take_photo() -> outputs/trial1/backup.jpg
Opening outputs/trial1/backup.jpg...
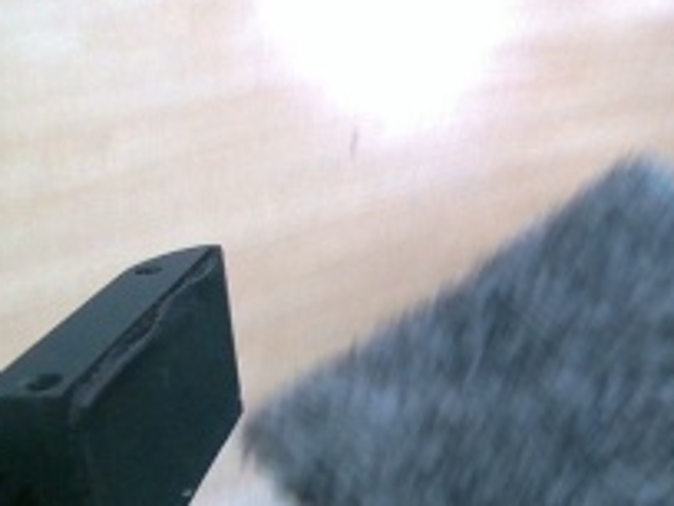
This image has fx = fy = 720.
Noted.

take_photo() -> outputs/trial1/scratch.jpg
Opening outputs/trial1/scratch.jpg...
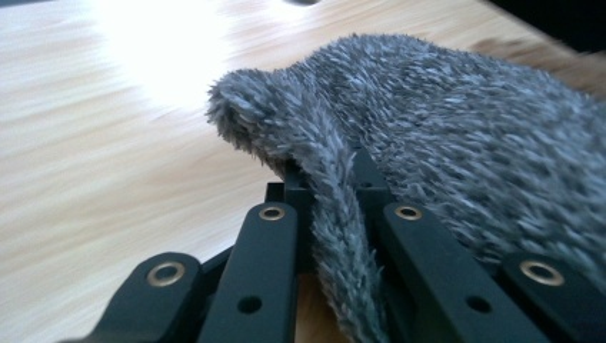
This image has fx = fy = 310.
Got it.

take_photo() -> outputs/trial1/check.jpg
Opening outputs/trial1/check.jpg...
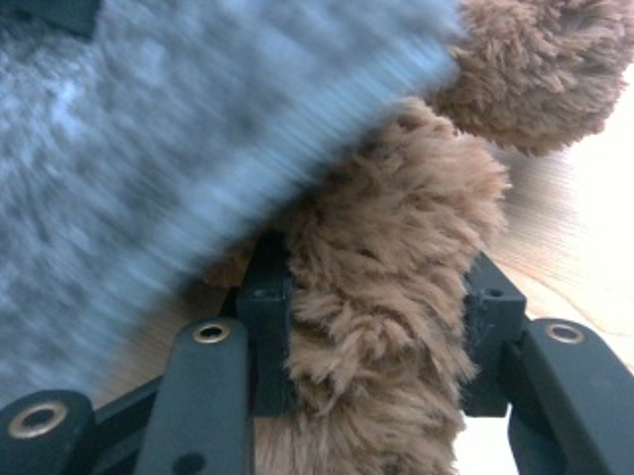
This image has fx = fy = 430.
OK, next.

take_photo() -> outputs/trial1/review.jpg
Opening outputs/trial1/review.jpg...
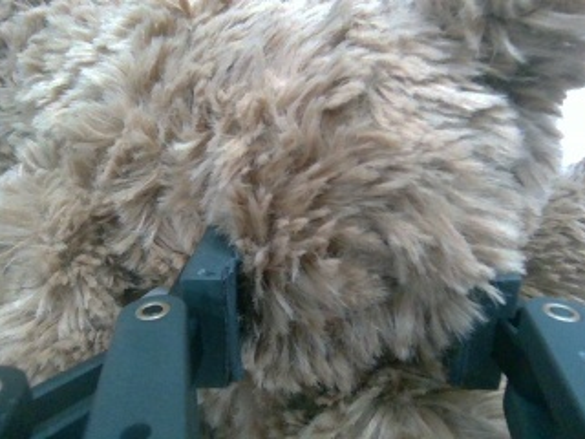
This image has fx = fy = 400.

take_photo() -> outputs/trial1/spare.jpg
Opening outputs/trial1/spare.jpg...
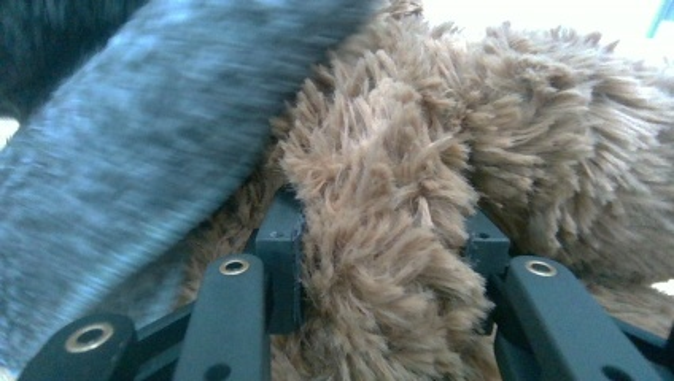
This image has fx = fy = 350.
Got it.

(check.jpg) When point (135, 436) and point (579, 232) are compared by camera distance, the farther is point (579, 232).
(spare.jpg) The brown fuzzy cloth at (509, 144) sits 0.083 meters from the camera.
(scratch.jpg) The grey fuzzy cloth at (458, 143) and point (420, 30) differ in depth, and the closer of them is the grey fuzzy cloth at (458, 143).
